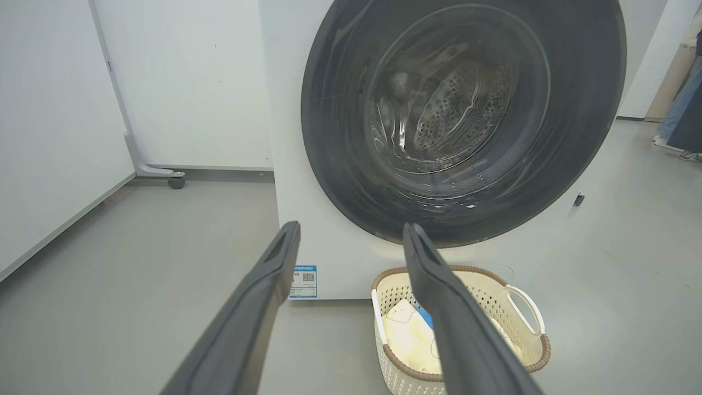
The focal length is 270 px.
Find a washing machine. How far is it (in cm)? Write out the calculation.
Pixel: (445, 97)
Endpoints: (273, 149), (597, 149)
Span in the image = 597 − 273 = 324 px
Actual span ≈ 52.4 cm
Depth = focal length × actual span ÷ span in the image = 270 × 52.4 ÷ 324 = 43.7 cm
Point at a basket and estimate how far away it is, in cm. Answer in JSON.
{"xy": [493, 298], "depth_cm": 56.7}
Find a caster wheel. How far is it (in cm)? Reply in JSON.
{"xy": [176, 182], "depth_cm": 108.7}
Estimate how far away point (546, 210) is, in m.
0.53
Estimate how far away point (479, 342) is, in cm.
6.1
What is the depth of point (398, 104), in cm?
45.8
